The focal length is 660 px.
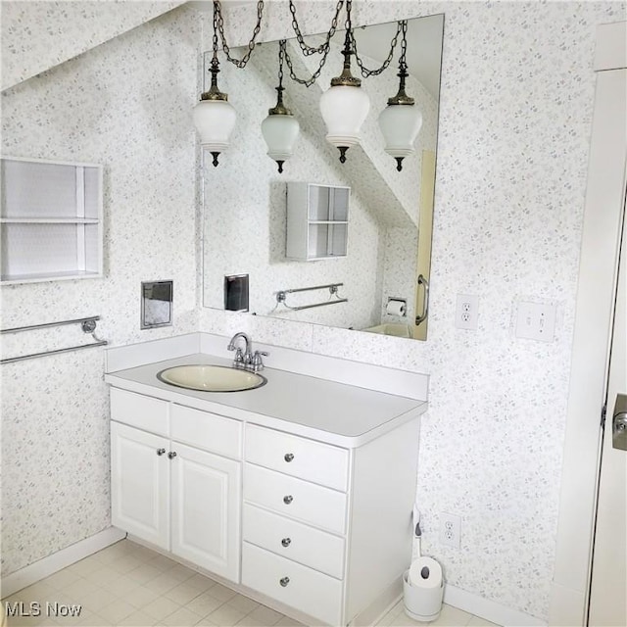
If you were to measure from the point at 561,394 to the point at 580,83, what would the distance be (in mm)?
999

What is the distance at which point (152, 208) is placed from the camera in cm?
287

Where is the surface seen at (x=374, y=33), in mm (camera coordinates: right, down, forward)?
(226, -1031, 2447)

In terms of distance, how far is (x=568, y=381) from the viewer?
2191 millimetres

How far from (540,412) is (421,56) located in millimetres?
1317

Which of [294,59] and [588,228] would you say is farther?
[294,59]

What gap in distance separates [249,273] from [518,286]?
1.19 m

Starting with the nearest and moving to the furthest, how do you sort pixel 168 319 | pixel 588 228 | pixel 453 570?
pixel 588 228 < pixel 453 570 < pixel 168 319

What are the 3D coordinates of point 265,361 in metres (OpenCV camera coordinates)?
(-0.21, 0.21, 2.91)

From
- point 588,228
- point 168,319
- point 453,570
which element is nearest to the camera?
point 588,228

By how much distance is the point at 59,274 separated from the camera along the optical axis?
8.19 ft

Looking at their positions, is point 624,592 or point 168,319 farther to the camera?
point 168,319

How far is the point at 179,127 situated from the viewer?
2938 millimetres

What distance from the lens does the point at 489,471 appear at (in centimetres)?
238

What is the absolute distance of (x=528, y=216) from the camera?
2.23m

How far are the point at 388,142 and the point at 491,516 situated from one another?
1.41m

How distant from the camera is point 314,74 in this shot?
8.64 feet

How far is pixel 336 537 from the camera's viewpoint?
2.16 m

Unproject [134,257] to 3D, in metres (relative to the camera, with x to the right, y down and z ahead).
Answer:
(-0.76, -0.24, 2.82)

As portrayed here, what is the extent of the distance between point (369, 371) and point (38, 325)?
1.27m

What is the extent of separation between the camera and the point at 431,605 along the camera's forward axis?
2424mm

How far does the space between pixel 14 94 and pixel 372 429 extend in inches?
66.1

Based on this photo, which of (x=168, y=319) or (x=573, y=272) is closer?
(x=573, y=272)
